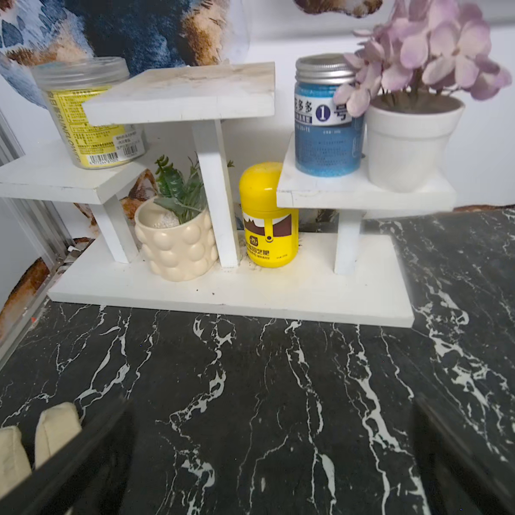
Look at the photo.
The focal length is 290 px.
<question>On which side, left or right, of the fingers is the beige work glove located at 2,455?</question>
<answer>left</answer>
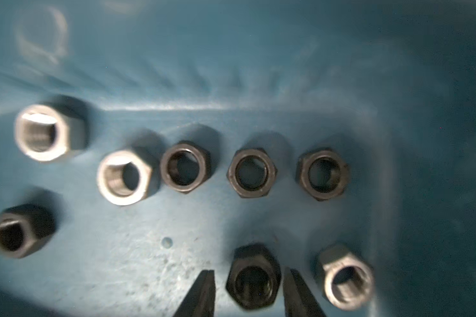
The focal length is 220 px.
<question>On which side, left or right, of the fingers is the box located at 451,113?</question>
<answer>right</answer>
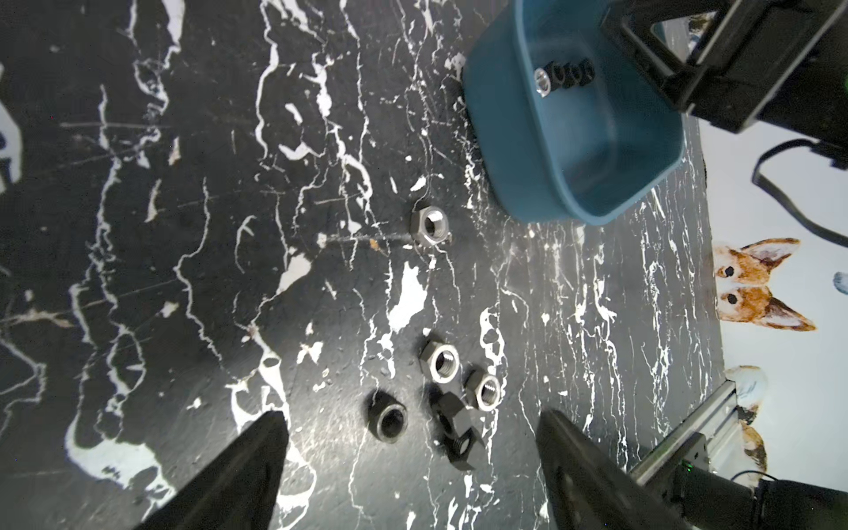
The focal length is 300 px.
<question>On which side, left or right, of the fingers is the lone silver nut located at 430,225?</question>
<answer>right</answer>
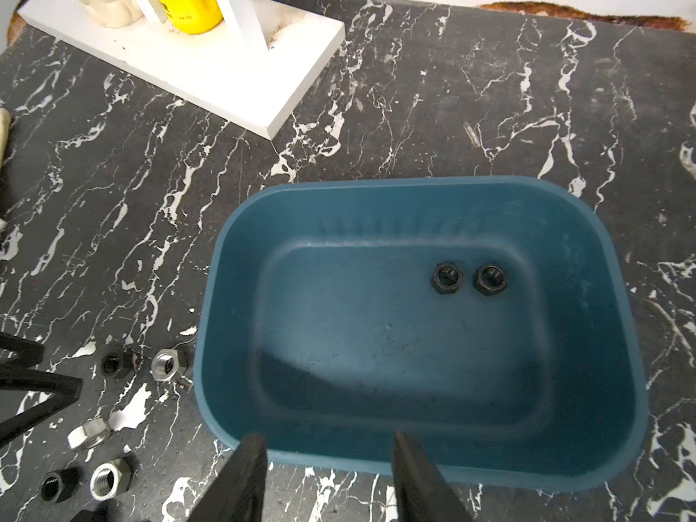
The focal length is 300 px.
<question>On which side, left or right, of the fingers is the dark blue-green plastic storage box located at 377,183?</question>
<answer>right</answer>
